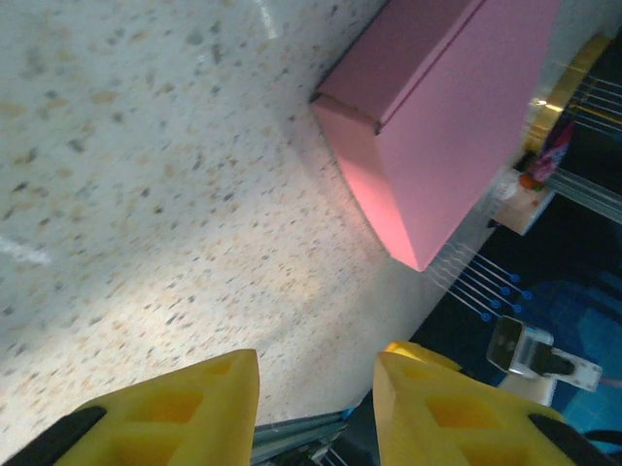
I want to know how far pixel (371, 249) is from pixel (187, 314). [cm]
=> 15.7 cm
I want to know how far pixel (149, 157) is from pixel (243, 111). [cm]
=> 3.1 cm
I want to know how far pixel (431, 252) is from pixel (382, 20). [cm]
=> 18.7 cm
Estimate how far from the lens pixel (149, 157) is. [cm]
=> 9.9 cm
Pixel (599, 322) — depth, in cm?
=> 76.3 cm
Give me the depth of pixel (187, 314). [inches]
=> 5.9 in
